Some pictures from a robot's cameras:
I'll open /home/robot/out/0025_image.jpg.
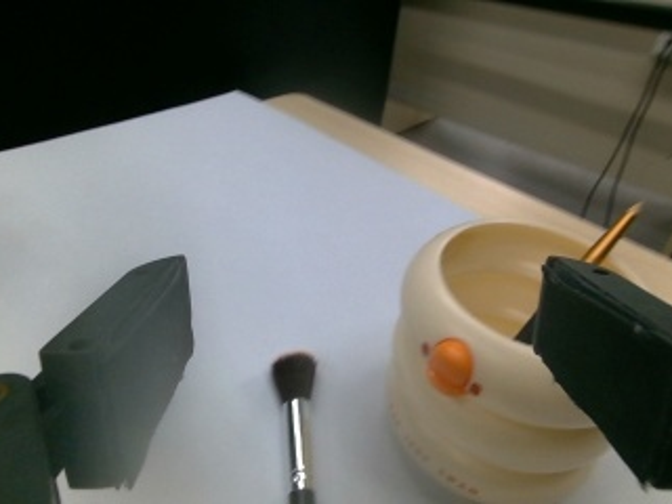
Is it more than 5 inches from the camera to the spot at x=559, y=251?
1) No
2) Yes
2
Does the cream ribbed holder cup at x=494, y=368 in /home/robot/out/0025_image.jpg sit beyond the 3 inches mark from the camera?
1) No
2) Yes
2
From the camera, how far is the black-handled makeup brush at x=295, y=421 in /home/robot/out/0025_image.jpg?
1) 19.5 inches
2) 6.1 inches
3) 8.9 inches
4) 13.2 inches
3
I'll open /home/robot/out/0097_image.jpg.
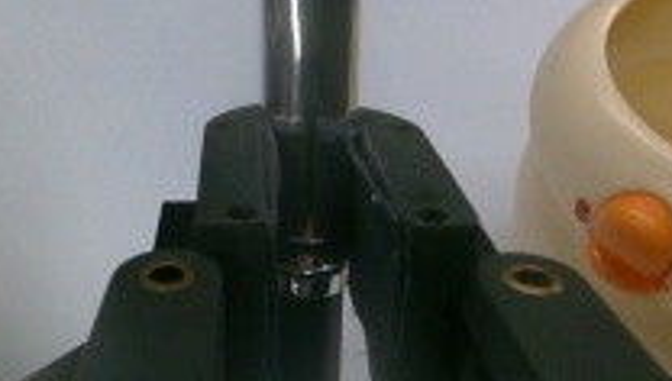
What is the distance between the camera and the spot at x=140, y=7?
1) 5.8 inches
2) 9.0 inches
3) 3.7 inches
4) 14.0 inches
4
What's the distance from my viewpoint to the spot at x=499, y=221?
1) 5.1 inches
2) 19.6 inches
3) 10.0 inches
3
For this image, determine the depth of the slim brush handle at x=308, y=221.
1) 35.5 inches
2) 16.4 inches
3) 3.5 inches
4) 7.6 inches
3
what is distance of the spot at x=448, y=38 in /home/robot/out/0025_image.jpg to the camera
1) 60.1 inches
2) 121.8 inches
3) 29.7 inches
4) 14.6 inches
1
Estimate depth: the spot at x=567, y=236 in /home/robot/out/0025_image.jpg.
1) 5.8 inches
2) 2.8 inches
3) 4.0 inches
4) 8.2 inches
4
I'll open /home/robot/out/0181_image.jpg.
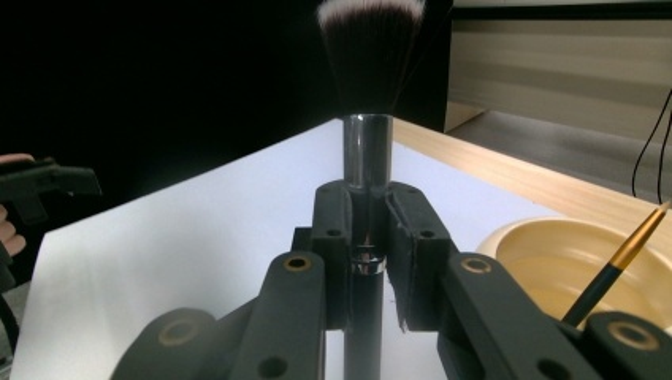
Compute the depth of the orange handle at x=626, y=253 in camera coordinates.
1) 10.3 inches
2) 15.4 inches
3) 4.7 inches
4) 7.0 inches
4
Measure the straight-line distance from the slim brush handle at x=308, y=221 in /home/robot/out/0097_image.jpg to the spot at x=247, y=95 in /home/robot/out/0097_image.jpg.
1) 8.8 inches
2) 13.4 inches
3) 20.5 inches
1
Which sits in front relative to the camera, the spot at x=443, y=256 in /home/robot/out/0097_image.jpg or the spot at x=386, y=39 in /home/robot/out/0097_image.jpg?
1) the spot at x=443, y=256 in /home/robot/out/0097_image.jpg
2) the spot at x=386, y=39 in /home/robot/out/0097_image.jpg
1
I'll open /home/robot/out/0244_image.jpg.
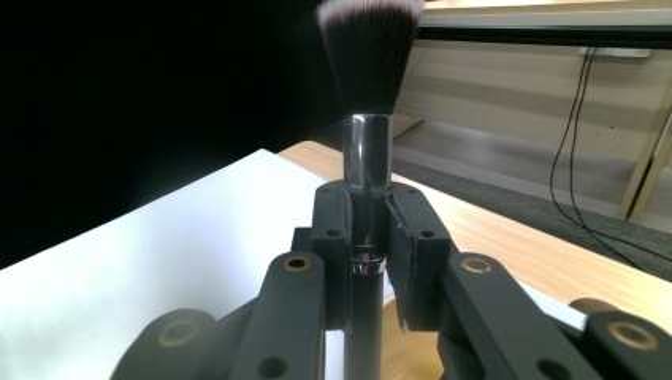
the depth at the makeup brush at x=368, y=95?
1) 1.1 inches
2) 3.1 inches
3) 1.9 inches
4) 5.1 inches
2
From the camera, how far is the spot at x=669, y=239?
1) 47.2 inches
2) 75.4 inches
1
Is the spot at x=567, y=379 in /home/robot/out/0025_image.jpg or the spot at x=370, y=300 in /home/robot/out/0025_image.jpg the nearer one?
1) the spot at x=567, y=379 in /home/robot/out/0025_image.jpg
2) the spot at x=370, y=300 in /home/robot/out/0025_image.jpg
1
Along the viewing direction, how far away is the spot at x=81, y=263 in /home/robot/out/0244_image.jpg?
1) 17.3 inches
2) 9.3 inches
1
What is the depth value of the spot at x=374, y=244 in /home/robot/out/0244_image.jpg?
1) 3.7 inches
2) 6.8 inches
1
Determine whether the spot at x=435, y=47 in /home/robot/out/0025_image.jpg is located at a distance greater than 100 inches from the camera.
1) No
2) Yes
1
